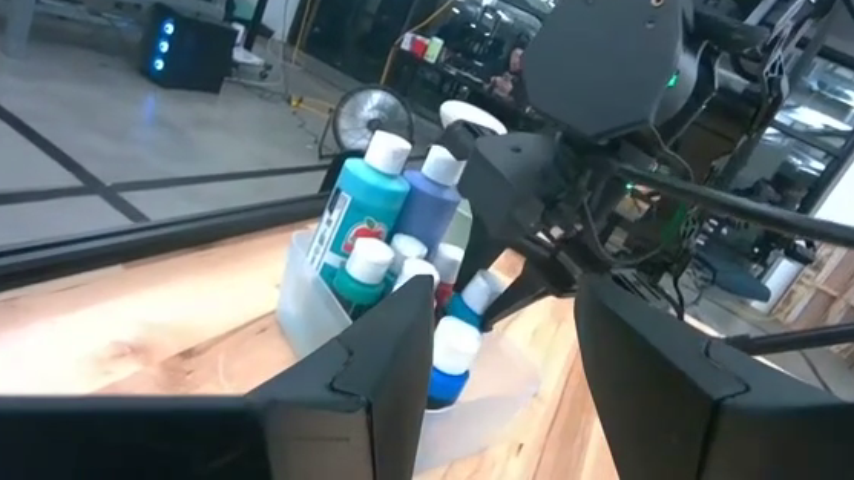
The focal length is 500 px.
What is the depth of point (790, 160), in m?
4.10
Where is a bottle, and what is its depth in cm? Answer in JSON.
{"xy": [367, 197], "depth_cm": 33.4}
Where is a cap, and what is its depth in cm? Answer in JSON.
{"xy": [388, 151], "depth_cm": 34.0}
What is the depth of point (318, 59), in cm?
485.5
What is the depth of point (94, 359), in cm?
27.7
